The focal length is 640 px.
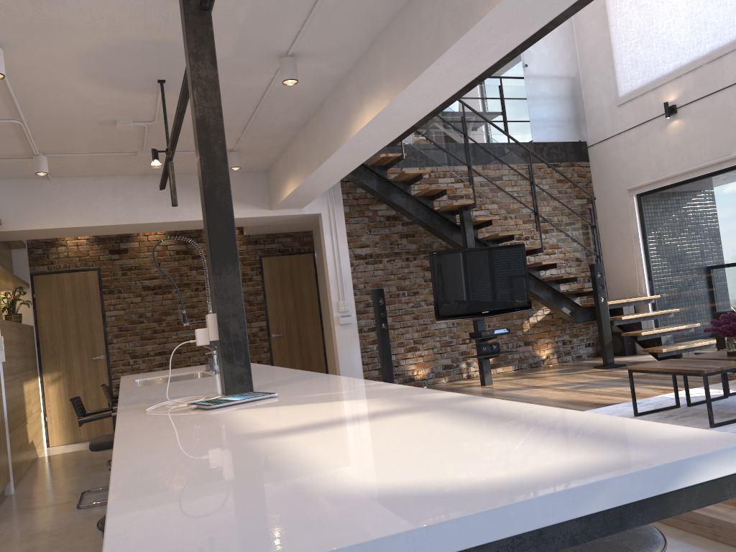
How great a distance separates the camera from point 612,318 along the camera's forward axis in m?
7.46

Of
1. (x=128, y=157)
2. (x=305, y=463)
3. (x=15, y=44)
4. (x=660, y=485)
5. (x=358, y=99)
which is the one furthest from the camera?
(x=128, y=157)

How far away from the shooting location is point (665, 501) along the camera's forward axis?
2.59 feet

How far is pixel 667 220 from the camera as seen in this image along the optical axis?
7752mm

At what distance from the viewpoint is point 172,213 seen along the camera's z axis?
266 inches

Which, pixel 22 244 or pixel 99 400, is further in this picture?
pixel 99 400

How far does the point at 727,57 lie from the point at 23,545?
7664 mm

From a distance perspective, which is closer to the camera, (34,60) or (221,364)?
(221,364)

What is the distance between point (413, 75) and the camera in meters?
3.63

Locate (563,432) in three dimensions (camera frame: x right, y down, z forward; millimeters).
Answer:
(313, 235, 1024)

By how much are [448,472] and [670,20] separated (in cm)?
802

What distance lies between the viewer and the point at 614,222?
8.47 metres

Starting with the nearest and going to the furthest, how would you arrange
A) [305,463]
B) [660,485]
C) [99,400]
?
[660,485] → [305,463] → [99,400]

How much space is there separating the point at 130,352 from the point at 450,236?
14.1 feet

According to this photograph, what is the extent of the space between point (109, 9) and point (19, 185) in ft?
11.9

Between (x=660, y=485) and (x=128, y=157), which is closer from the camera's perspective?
(x=660, y=485)

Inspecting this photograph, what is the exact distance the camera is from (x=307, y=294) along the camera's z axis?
9.01 m

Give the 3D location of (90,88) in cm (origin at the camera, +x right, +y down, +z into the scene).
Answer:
(-186, -133, 428)

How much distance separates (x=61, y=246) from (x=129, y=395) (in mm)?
5955

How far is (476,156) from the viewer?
23.1 feet

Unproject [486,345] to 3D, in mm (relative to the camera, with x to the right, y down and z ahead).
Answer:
(1293, 647, 6929)

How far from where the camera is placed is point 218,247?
2.29 metres

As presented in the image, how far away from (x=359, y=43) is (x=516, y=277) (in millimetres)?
3753
